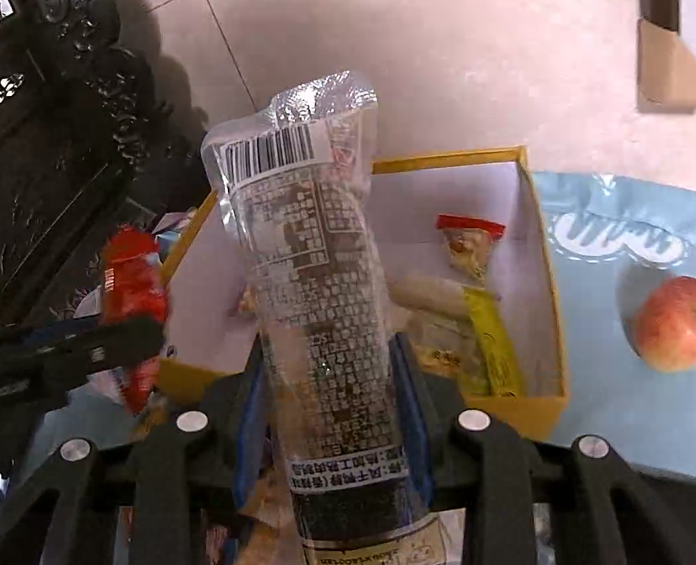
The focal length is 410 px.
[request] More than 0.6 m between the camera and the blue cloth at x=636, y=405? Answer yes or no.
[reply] no
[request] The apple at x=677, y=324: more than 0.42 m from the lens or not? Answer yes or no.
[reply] no
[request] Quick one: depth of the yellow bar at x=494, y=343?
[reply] ~0.302 m
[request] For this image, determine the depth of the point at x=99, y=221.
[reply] ~0.488 m
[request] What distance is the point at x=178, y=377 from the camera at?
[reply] ~0.280 m
